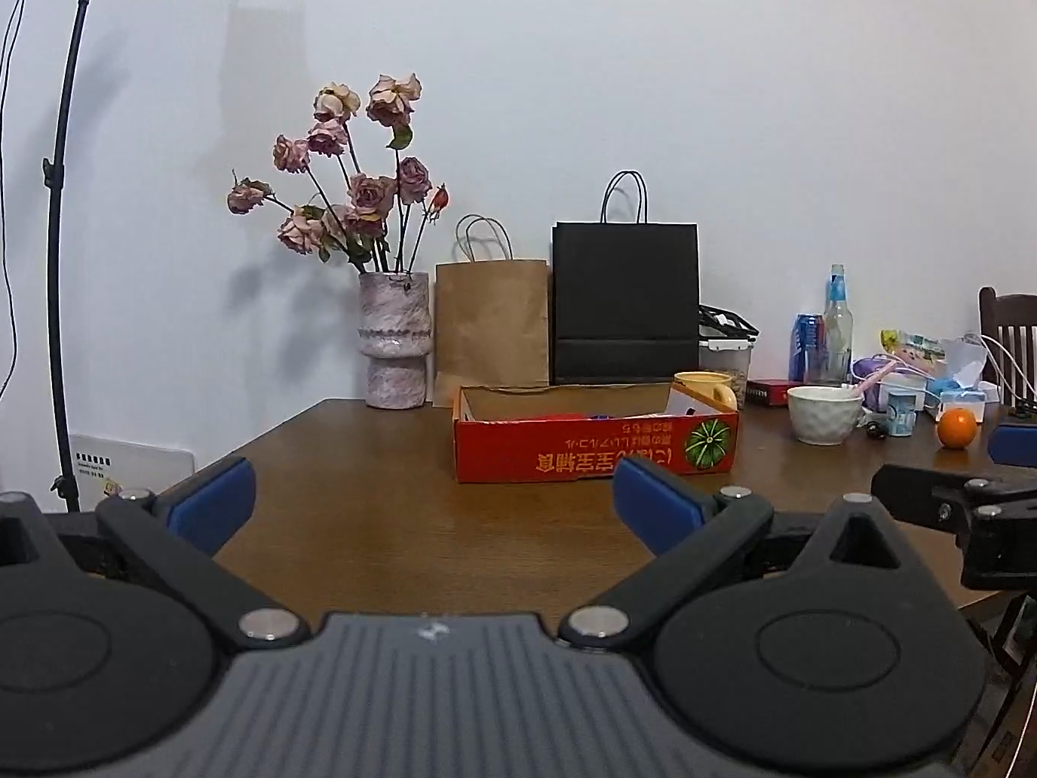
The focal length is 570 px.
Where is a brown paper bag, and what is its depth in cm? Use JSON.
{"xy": [491, 305], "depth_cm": 99.1}
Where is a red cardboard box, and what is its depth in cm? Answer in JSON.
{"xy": [512, 435], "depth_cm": 57.6}
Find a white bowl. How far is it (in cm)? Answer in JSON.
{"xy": [826, 415], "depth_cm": 61.0}
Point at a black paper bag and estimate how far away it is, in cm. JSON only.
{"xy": [625, 282], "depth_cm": 90.4}
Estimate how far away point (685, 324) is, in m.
0.885
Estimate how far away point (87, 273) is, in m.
1.187
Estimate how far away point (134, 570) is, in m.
0.073
